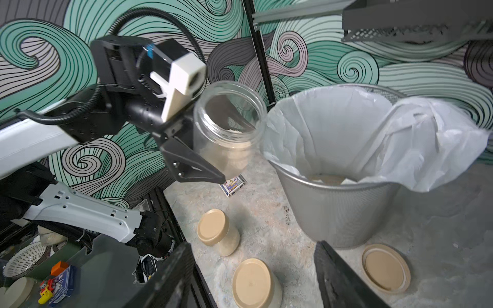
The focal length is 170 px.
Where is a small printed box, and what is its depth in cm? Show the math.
Position in the image: (233, 184)
Edges: (223, 191), (244, 178)
Apparent size = sqrt((244 - 223)**2 + (191 - 178)**2) = 25 px
Physical size ~ 8.9 cm
Depth = focal length * physical size / apparent size = 170 * 8.9 / 25 = 60.5 cm
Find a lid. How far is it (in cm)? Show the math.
Position in the image: (252, 277)
Edges: (232, 283), (273, 283)
Apparent size = 273 - 232 = 41 px
Physical size ~ 8.0 cm
Depth = focal length * physical size / apparent size = 170 * 8.0 / 41 = 33.2 cm
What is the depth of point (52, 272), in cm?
60.7
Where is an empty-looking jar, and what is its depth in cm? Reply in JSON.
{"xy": [218, 233], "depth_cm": 42.2}
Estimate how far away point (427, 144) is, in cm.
22.6
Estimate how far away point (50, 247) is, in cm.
66.3
